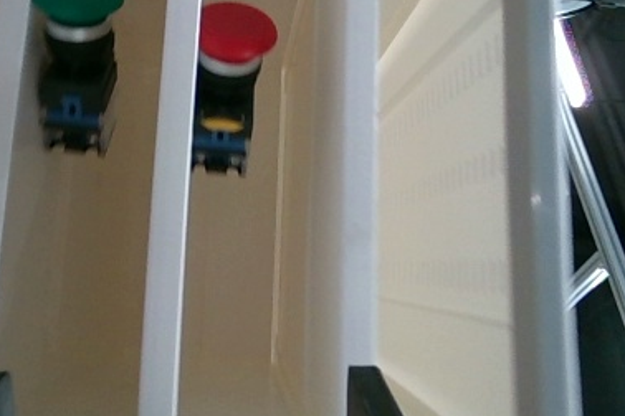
In photo terms, if a rope tied to the green-capped button seen at (80, 60) is pulled rightwards, does the green-capped button seen at (80, 60) move away from the centre or toward the centre?
[A] toward the centre
[B] away from the centre
A
If the photo were mistakenly rotated 180 degrees and then flipped left-to-right, which side of centre would the green-capped button seen at (80, 60) be on, left or right?
[A] left
[B] right
A
